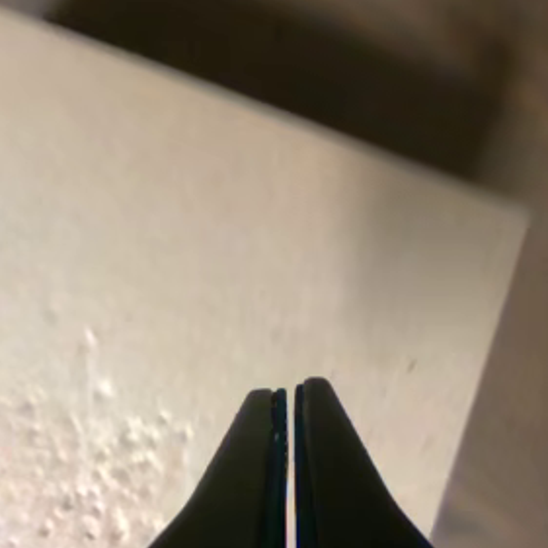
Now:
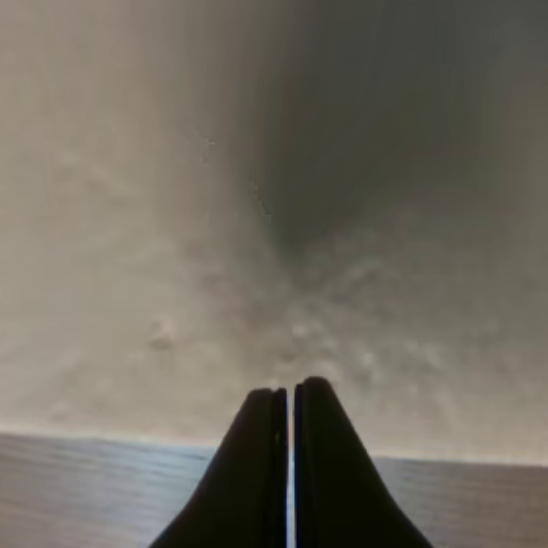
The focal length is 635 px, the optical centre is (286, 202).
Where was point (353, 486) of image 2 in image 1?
on the gripper
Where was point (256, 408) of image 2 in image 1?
on the gripper
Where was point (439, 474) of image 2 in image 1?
out of view
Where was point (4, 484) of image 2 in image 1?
out of view
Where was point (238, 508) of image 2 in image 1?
on the gripper
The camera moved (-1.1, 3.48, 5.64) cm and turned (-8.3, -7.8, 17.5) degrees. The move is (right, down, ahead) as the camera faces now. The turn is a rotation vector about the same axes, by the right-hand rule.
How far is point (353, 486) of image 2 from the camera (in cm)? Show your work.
Same point in image 1: it moves with the camera, so can't triangulate
Estimated depth ~ 6.2 cm
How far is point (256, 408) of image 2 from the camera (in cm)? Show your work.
Same point in image 1: it moves with the camera, so can't triangulate
Estimated depth ~ 8.3 cm
